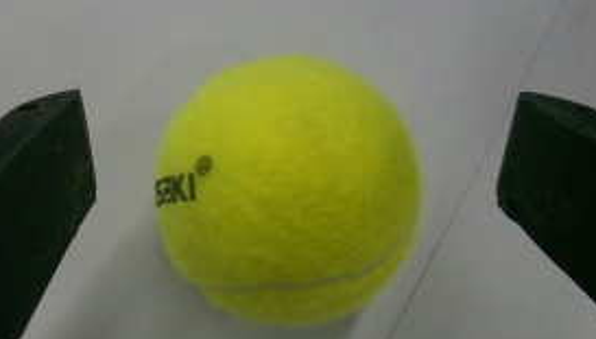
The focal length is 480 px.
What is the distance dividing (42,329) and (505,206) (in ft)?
0.393

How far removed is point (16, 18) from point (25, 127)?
10.3 cm

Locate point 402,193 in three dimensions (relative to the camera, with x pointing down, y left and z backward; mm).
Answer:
(5, -22, -102)

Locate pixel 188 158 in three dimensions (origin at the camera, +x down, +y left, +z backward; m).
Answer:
(-0.002, 0.023, -0.098)

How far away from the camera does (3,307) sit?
0.066 meters

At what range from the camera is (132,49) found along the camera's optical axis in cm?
16.1

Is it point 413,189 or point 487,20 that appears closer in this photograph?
point 413,189

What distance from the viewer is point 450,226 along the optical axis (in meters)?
0.170

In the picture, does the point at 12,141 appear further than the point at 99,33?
No

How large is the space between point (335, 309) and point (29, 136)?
70mm

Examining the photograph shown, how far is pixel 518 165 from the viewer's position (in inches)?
3.68

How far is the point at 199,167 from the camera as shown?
96mm

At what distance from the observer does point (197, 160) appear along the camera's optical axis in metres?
0.096

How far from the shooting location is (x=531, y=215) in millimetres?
91

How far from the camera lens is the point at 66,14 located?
0.159 meters

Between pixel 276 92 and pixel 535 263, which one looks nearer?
pixel 276 92

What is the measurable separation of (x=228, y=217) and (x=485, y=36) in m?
0.163

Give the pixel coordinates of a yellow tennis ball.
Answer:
[291, 189]
